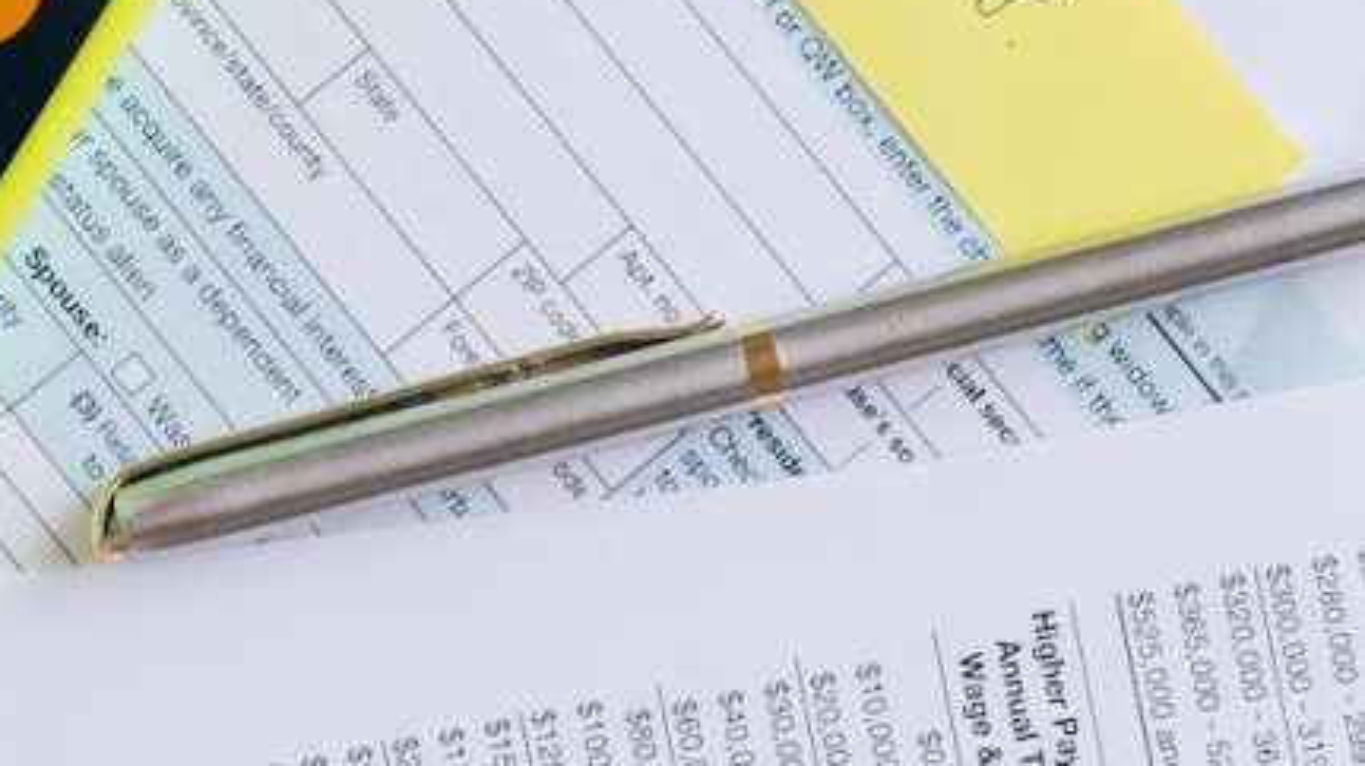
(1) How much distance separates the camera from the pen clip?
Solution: Roughly 330 mm.
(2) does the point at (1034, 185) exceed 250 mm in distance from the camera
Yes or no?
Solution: Yes.
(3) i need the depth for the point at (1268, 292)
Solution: I'd estimate 339 mm.
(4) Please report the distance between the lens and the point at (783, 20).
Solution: Close to 336 mm.
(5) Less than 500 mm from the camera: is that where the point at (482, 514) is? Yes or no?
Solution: Yes.
